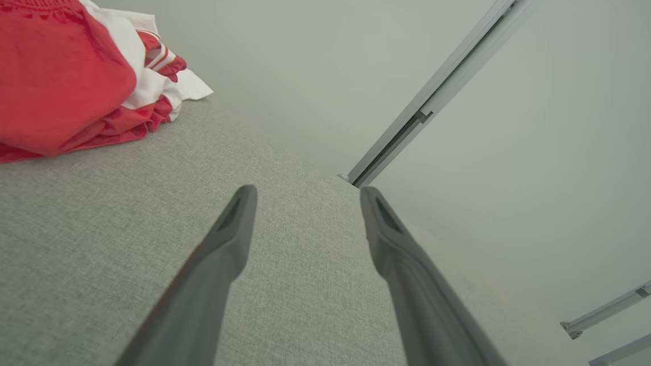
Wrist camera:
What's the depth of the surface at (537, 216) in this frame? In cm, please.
83.5
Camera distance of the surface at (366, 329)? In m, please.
0.247
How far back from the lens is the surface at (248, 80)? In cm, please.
65.6
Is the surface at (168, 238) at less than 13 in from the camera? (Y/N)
Y
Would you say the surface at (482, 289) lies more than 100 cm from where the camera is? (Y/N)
N
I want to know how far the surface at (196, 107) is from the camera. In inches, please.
14.3
